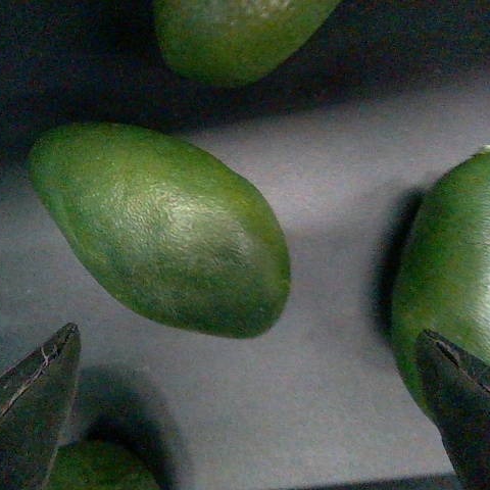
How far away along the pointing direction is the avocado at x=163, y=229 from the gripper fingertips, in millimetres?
23mm
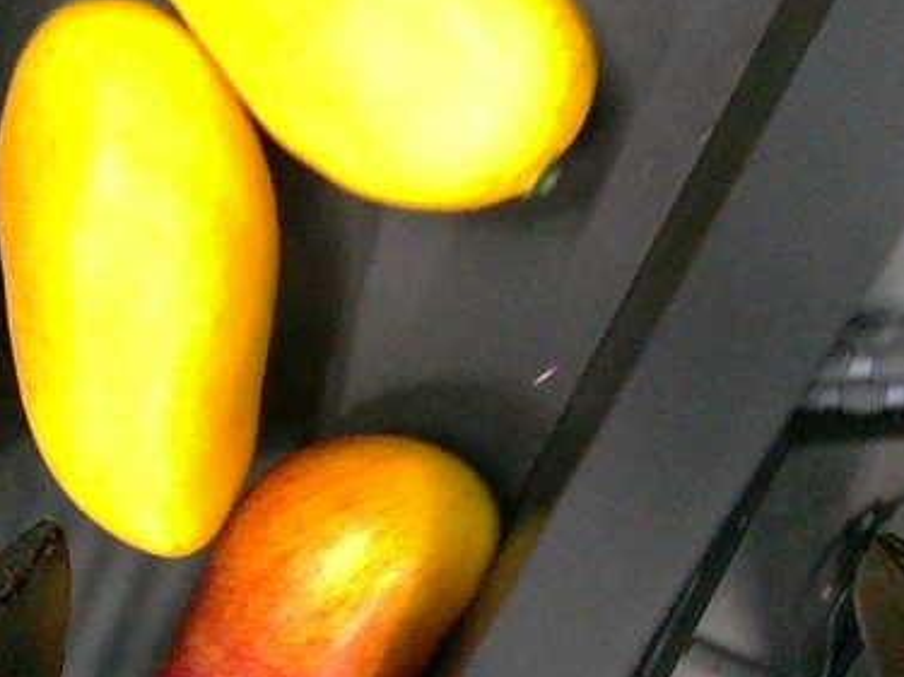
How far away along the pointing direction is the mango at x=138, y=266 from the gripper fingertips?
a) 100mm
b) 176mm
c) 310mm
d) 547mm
a)
